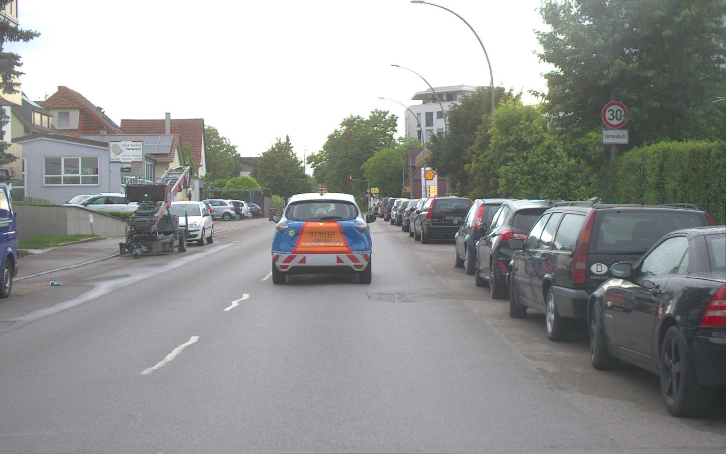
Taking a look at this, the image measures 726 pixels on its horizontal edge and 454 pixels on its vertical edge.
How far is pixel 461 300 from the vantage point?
17567mm

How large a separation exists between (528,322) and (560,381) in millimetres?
4523

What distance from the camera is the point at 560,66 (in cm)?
3052

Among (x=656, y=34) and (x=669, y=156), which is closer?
(x=669, y=156)

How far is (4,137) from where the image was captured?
29.2 meters

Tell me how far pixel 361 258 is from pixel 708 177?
18.8 feet

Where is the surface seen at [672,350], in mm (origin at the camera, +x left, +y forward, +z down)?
(-2196, 9107, 893)

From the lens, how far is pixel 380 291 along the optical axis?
19.1 meters

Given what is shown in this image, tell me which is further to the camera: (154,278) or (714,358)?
(154,278)

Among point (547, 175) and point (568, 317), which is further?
point (547, 175)

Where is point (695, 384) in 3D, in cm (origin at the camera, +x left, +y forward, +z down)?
(-224, 865, 107)

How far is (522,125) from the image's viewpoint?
4590 centimetres

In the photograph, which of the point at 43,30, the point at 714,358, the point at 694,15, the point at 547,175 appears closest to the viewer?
the point at 714,358

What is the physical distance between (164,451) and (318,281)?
45.6ft

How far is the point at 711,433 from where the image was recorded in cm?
813

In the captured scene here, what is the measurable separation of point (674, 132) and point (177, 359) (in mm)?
18452

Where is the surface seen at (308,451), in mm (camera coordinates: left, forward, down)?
(305, 7556, 1327)

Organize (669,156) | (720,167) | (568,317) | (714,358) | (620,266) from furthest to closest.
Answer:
(669,156) > (720,167) > (568,317) > (620,266) > (714,358)

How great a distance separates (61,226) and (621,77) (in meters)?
22.9

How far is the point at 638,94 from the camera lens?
94.1ft

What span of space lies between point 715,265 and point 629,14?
22109 mm

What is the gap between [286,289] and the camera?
19.9 m

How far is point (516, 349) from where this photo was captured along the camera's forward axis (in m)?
12.2
